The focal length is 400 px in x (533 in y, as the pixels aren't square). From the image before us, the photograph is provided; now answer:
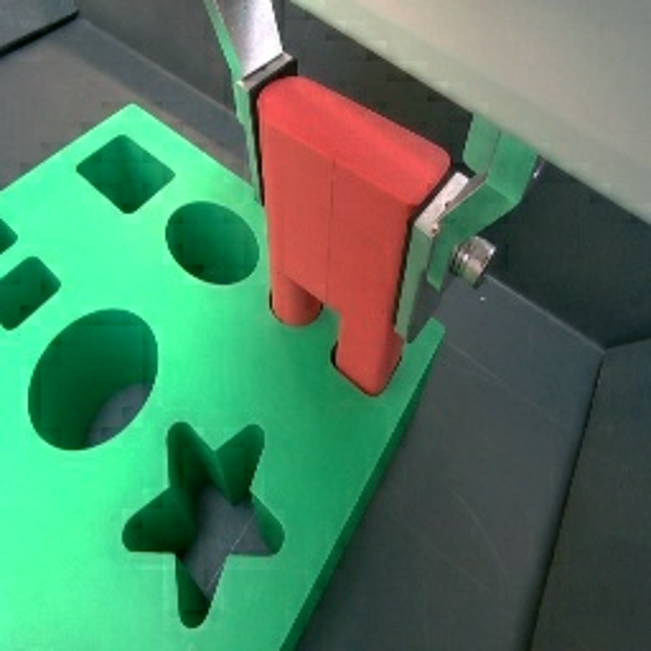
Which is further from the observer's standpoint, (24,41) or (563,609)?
(24,41)

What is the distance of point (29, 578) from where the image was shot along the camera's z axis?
0.14 metres

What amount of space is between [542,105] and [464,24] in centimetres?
1.7

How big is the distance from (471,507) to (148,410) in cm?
16.2

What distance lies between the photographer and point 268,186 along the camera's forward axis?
0.14 m

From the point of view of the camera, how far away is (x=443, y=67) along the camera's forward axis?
7.4 cm

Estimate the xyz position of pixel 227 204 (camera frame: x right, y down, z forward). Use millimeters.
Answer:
(-52, -52, 229)

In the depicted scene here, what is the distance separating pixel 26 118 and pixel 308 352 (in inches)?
13.09

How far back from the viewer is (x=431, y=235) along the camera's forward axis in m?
0.11

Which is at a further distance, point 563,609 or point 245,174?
point 245,174

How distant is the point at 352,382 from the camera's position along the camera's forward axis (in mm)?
176

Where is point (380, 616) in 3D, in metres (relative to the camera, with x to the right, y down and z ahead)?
(0.029, 0.101, 0.182)

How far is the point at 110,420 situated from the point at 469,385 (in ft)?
0.68

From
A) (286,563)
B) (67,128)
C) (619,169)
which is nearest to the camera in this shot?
(619,169)

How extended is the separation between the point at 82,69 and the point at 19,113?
6.7cm

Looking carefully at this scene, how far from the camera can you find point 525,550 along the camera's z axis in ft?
0.64

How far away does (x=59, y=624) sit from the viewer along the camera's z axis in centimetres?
13.2

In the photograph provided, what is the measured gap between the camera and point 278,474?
15.7cm

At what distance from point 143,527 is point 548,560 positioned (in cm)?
18.9

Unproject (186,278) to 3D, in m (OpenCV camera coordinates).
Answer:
(-0.067, -0.018, 0.204)

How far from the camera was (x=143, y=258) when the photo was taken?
20.9 centimetres

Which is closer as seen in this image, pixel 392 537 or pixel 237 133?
pixel 392 537

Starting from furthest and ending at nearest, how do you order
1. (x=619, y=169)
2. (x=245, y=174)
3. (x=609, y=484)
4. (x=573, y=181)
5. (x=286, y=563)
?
(x=245, y=174), (x=573, y=181), (x=609, y=484), (x=286, y=563), (x=619, y=169)
